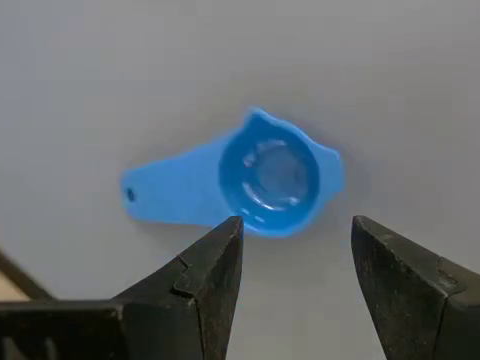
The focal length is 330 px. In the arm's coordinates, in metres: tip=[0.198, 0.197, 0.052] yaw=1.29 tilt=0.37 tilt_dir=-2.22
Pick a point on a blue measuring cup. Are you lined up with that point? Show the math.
Blue measuring cup: at (261, 175)
Spot straight below the gripper: (329, 203)
Gap right in the picture: about -0.037 m
Gap up in the picture: about 0.008 m
Picture right, in the arm's axes = (cos(yaw), sin(yaw)) = (cos(1.29), sin(1.29)) = (0.277, 0.961)
Picture up, in the arm's axes = (-sin(yaw), cos(yaw)) = (-0.961, 0.277)
Move = gap right * picture right + gap up * picture up = -0.037 * (0.277, 0.961) + 0.008 * (-0.961, 0.277) = (-0.018, -0.033) m
Goal = tip + move = (0.198, 0.197) + (-0.018, -0.033) = (0.180, 0.164) m
Length of the move = sqrt((-0.018)^2 + (-0.033)^2) = 0.038 m
Lined up (within 0.02 m)? 0.038 >= 0.02, so no
